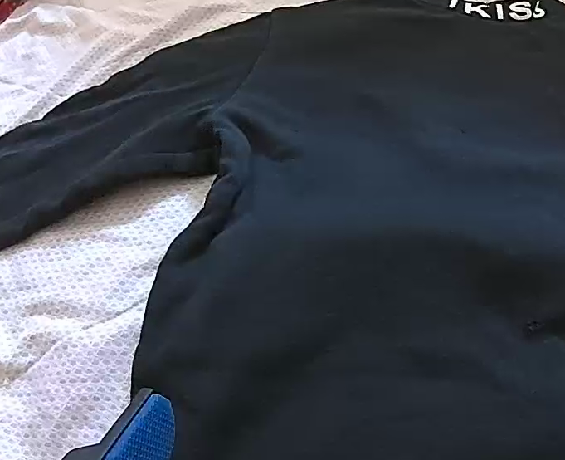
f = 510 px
- How far is the bedsheet near (39,306) from where the picture was taken?
- 0.260 m
- Which sits closer to the camera, pixel (380,323) or pixel (448,199), in this frame?
- Pixel (380,323)
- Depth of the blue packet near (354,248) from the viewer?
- Not found
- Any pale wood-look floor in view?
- No
- Point to the collar text.
- (495,10)
